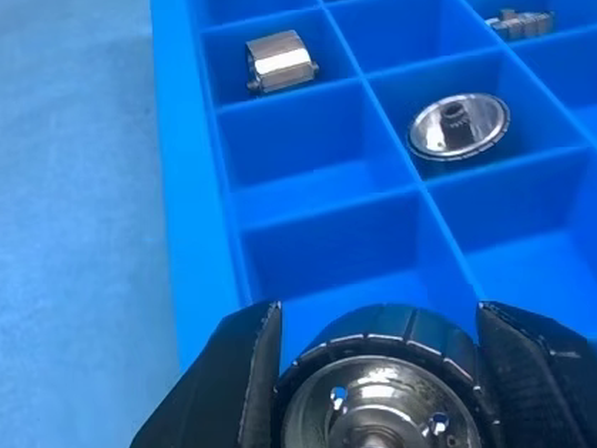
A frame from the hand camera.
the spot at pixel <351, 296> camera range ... 0.163 metres
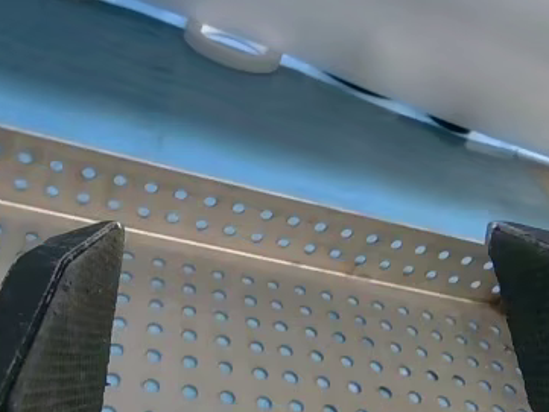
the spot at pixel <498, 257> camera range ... 0.105 metres
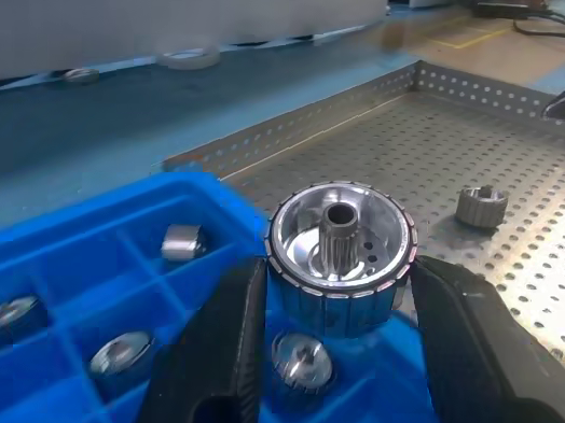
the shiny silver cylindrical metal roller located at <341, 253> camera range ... 0.102 metres
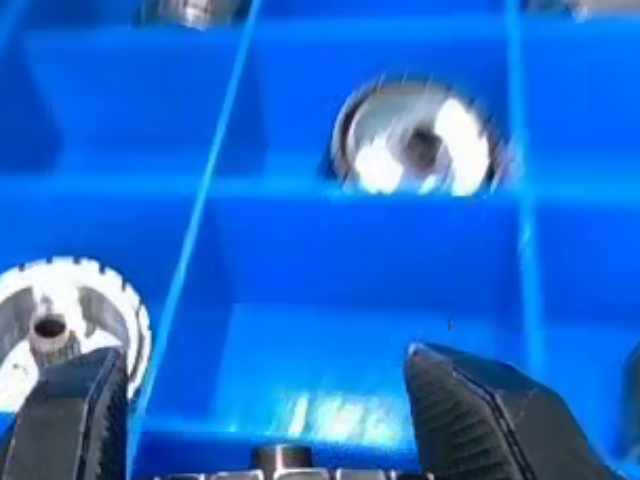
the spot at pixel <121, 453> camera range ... 0.086 metres
